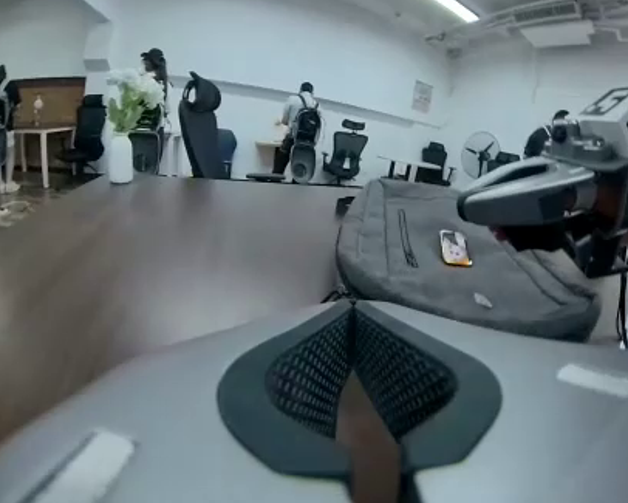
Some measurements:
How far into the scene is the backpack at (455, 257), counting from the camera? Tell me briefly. Maybe 0.30 metres.
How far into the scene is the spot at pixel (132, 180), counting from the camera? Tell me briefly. Maybe 0.54 metres.
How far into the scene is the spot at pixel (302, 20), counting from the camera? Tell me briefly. Maybe 2.27 metres.
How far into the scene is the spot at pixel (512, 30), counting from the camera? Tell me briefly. Maybe 1.72 metres.
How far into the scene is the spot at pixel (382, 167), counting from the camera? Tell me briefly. Maybe 3.88 metres.
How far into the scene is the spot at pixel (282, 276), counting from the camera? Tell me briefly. Maybe 0.29 metres.
